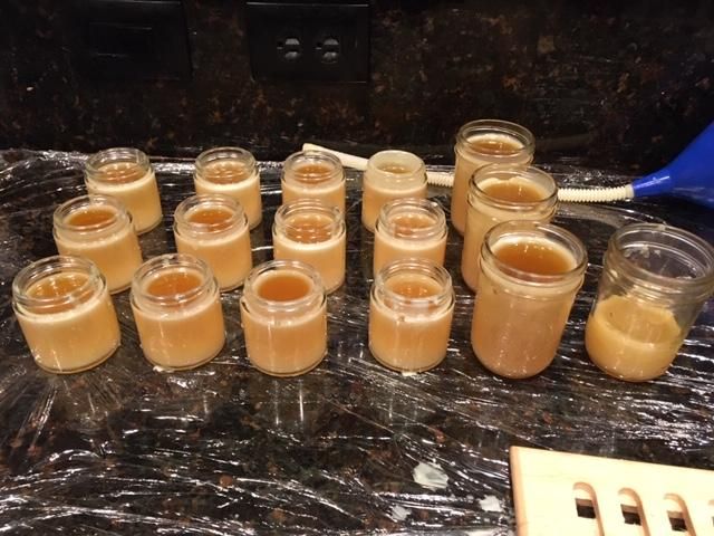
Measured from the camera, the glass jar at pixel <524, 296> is 69.4 cm away.
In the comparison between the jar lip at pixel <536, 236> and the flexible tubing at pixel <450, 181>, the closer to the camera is the jar lip.
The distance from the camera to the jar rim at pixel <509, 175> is 82.7 cm.
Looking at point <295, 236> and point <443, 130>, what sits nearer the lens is point <295, 236>.
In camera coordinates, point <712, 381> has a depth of 72.4 cm.
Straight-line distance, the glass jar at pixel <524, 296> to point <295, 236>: 20.7 cm.
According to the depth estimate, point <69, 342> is 71.6 cm from the camera.
